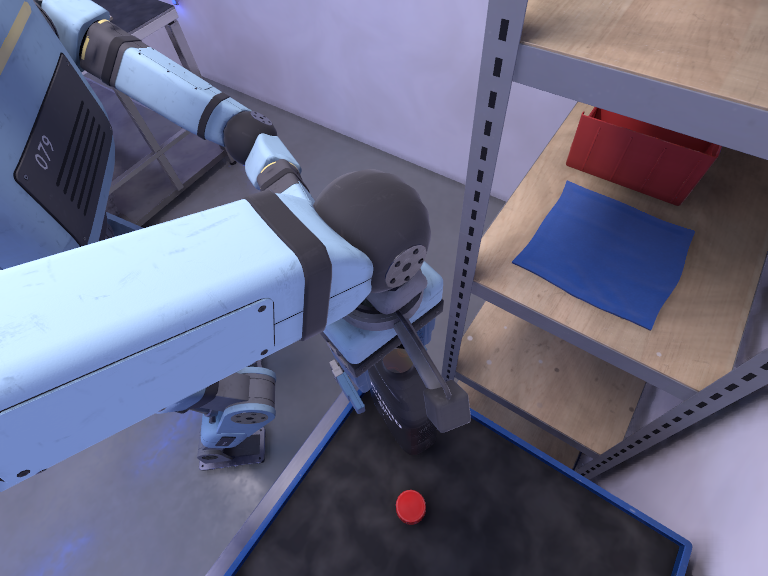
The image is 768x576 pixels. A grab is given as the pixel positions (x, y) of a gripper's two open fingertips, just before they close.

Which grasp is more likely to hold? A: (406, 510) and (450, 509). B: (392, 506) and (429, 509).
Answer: B

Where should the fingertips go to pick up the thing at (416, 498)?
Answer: [[389, 509], [432, 507]]

